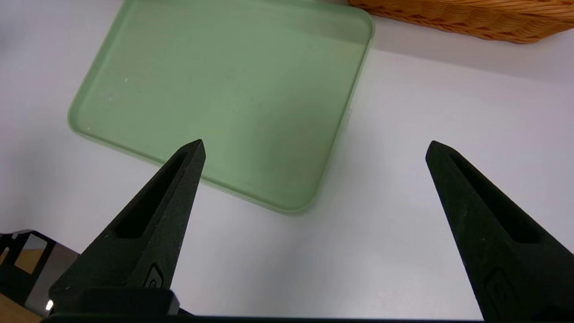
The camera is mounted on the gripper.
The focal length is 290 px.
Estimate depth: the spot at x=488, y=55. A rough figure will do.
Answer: around 33 cm
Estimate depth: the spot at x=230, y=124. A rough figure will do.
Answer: around 37 cm
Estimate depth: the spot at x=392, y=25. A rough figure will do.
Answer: around 36 cm
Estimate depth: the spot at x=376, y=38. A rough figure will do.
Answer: around 36 cm
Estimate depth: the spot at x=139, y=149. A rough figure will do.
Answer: around 39 cm
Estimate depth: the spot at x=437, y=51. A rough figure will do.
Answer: around 34 cm
